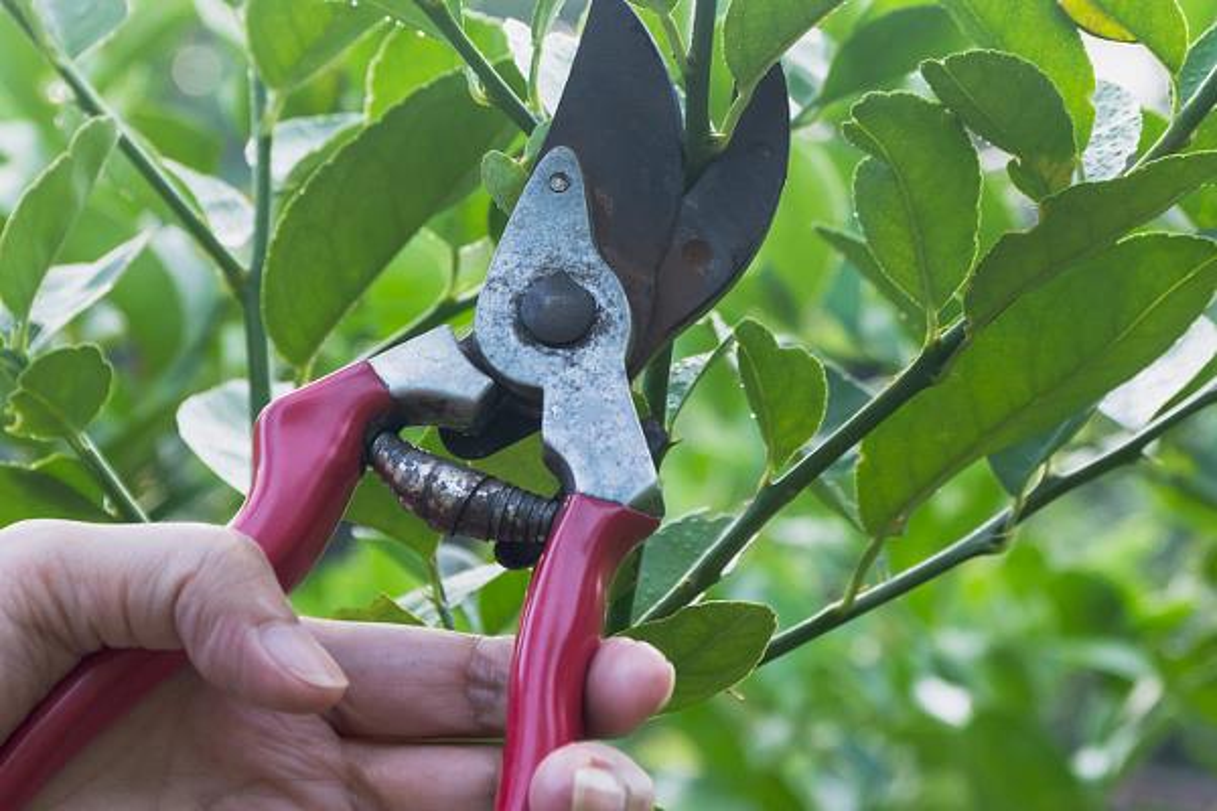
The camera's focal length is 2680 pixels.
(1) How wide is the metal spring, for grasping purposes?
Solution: 1.3 cm
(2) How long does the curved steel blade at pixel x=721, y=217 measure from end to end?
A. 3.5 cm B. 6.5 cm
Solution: B. 6.5 cm
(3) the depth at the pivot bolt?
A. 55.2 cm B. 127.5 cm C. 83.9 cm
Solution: A. 55.2 cm
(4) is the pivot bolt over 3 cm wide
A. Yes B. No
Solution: B. No
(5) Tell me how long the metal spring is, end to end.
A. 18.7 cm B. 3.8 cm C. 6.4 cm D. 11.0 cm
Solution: B. 3.8 cm
